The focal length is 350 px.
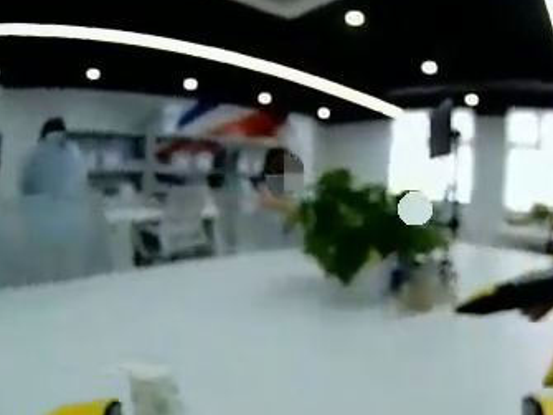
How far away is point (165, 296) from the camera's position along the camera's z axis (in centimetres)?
81.2

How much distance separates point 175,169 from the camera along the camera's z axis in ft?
17.488

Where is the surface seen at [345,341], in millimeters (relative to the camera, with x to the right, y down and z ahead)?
(121, 236, 583)

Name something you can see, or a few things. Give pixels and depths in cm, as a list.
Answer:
- table (294, 392): 42.1 cm
- plant (363, 225): 72.7 cm

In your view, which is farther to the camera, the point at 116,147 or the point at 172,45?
the point at 116,147

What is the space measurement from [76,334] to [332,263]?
0.562 m

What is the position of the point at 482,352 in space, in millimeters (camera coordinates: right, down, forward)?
(361, 249, 502)

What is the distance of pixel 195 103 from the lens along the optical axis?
18.330ft

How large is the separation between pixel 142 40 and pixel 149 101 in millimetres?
1866

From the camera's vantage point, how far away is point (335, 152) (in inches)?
266.27

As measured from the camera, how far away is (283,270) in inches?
43.95

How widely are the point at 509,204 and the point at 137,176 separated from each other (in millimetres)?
5624

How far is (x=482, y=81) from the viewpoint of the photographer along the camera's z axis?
4.184 m

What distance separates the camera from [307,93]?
642.0 cm

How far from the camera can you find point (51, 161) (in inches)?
76.30

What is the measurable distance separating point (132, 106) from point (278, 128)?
2.761 meters

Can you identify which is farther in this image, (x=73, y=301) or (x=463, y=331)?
(x=73, y=301)

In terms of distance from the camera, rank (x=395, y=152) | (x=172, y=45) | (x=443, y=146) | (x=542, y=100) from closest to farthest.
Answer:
(x=443, y=146)
(x=172, y=45)
(x=542, y=100)
(x=395, y=152)
